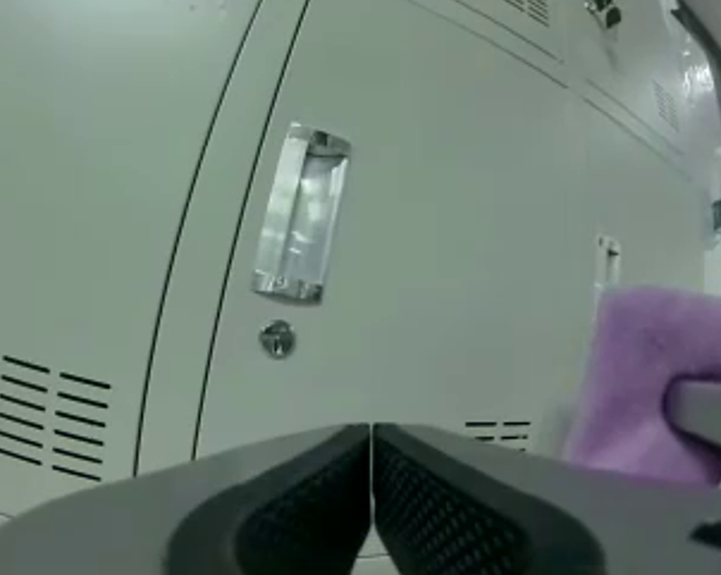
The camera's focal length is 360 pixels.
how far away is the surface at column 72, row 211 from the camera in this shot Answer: The estimated depth of the surface at column 72, row 211 from the camera is 6.5 in.
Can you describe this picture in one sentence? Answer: A gripper with dark textured fingers is in front of pale metal lockers with vents, a recessed handle and a lock, while a purple cloth is held at the right.
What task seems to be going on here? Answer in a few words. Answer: Wiping down lockers
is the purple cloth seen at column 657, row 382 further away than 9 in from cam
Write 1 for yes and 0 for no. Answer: 0
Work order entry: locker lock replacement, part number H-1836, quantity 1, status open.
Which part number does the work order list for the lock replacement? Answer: The work order lists part number H-1836.
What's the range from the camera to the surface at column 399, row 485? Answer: The camera depth at the surface at column 399, row 485 is 3.8 in.
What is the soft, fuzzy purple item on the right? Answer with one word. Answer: Cloth
